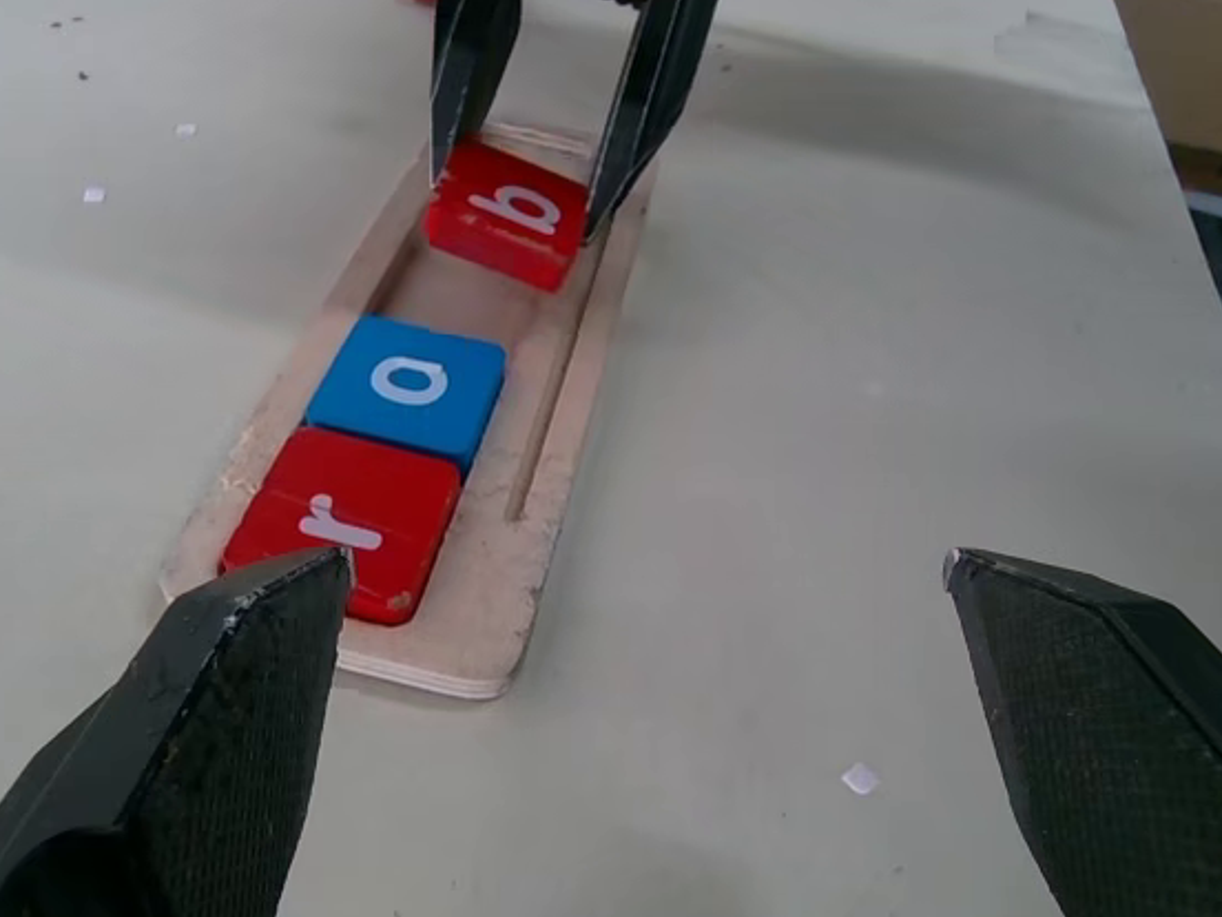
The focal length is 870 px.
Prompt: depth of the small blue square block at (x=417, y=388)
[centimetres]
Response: About 16.3 centimetres.

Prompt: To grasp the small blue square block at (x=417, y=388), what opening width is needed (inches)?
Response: About 1.3 inches.

